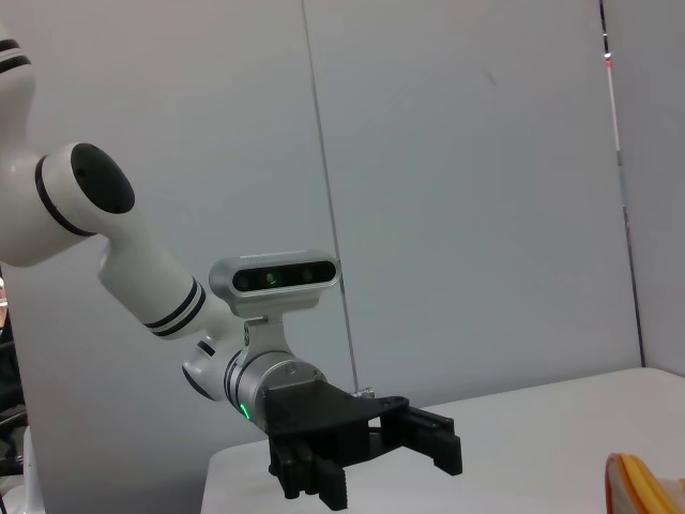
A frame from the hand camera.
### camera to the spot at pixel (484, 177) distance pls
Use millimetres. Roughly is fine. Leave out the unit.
865

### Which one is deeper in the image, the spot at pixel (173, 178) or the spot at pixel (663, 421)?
spot at pixel (173, 178)

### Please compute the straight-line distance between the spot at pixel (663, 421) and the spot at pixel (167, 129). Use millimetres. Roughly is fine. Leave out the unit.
653

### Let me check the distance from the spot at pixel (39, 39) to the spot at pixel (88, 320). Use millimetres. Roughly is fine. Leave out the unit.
338

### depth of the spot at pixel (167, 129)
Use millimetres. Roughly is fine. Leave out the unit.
796

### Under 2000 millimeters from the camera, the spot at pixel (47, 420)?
Yes

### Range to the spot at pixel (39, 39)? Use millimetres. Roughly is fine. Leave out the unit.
770

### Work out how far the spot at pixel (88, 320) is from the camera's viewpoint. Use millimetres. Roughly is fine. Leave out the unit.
791

